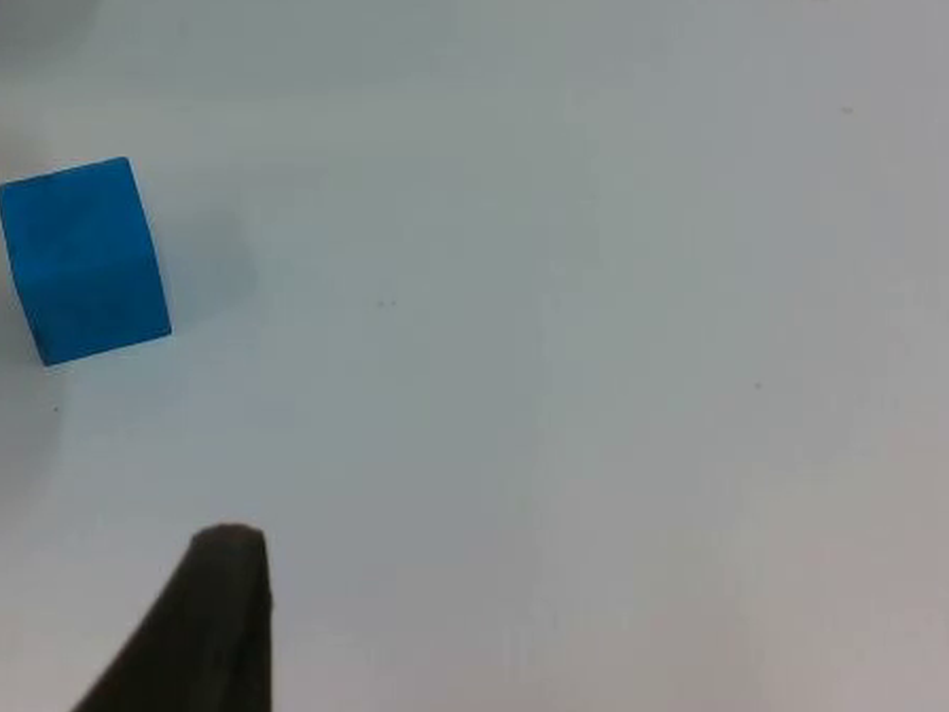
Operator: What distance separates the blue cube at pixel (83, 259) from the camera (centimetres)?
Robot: 44.2
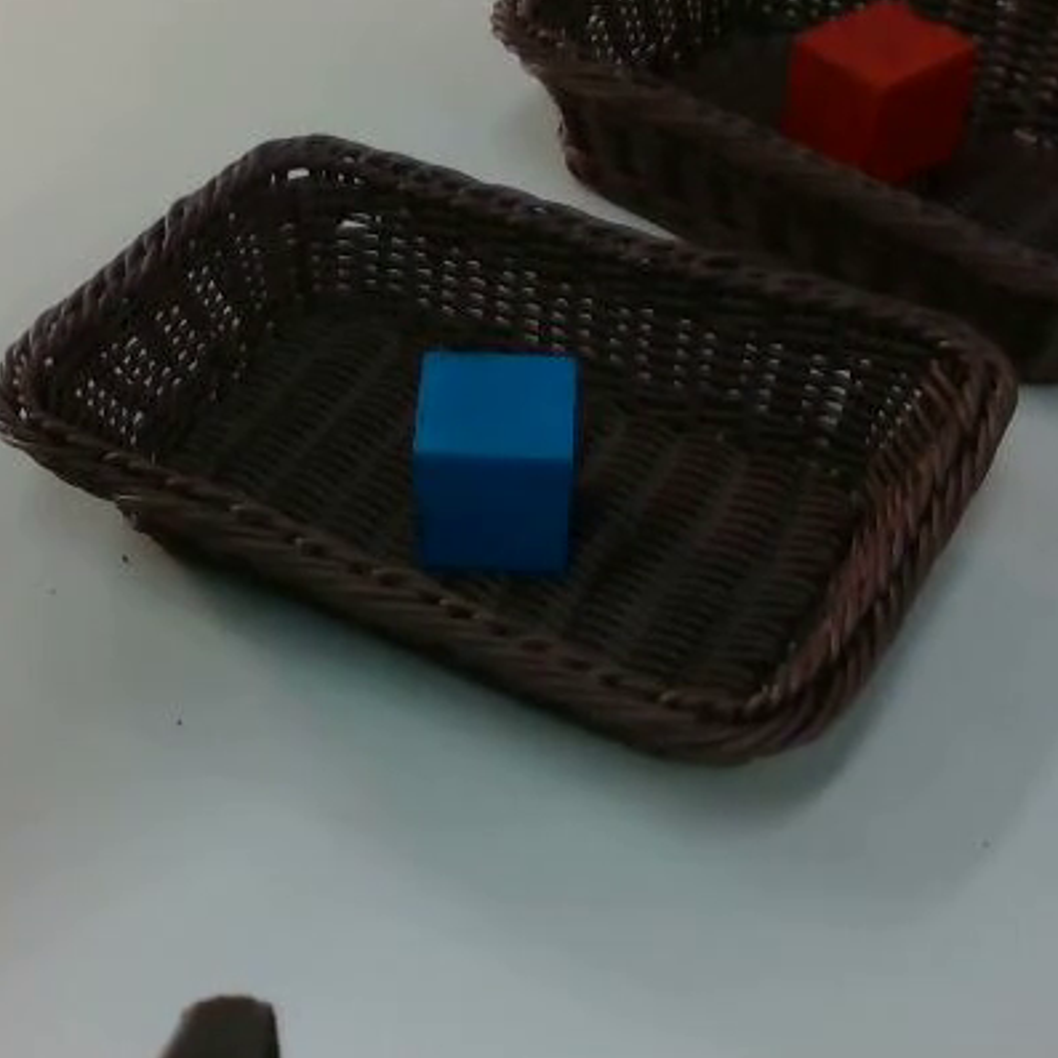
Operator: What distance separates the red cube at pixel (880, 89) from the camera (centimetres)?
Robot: 60.4
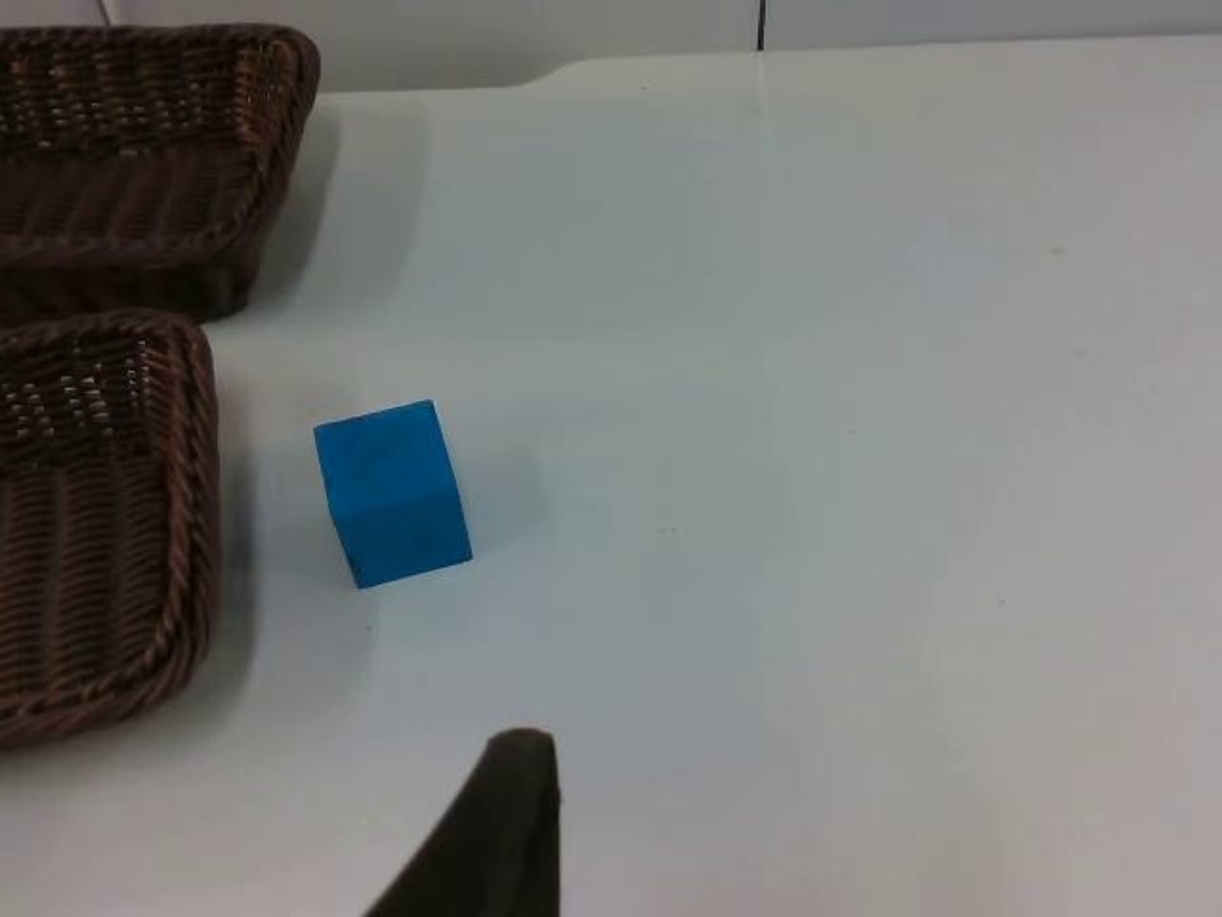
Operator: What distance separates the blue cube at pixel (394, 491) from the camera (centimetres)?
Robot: 44.3
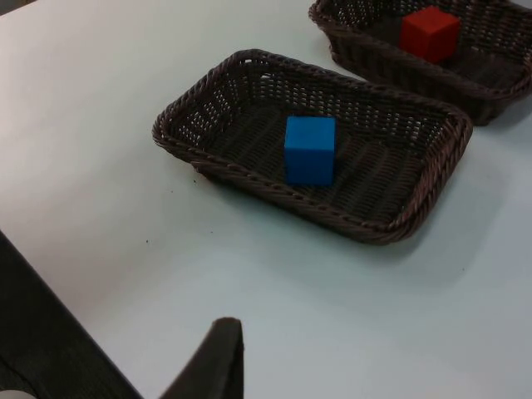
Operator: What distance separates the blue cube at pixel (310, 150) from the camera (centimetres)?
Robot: 49.0
